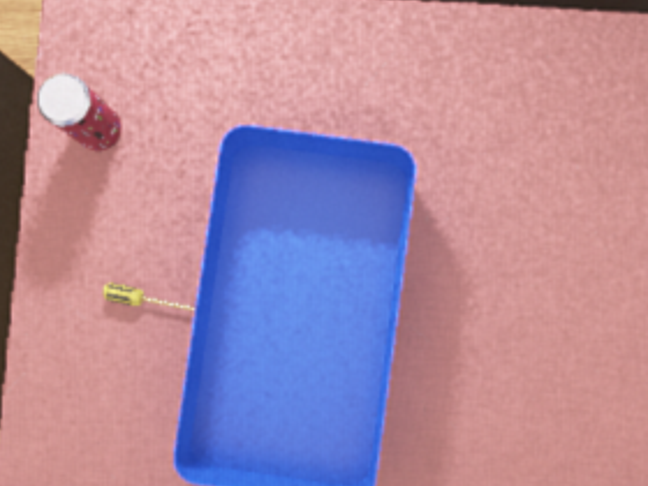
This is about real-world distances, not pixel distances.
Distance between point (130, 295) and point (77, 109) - 21.4 centimeters
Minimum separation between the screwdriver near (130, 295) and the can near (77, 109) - 15.1 centimeters
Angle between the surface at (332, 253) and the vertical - 90 deg
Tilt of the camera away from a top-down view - 5 deg
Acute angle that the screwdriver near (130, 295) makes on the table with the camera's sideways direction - 12 deg
